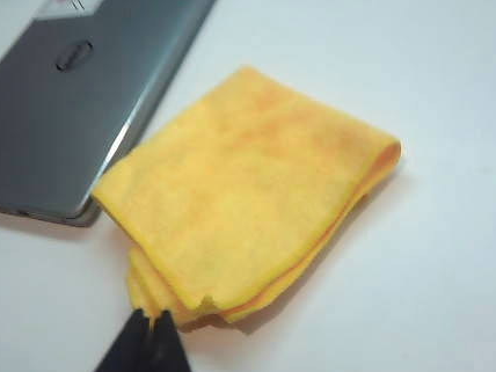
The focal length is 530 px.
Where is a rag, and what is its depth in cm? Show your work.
Pixel: (248, 187)
Endpoints: (128, 285), (345, 113)
Apparent span = √((345 − 128)² + (285 − 113)²) = 277 px
Actual span ≈ 16.6 cm
Depth = focal length × actual span / apparent span = 530 × 16.6 / 277 = 31.8 cm
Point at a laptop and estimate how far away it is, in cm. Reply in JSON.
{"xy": [81, 82], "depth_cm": 47.3}
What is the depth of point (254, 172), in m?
0.331
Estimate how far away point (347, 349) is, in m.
0.257
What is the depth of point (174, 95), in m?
0.440
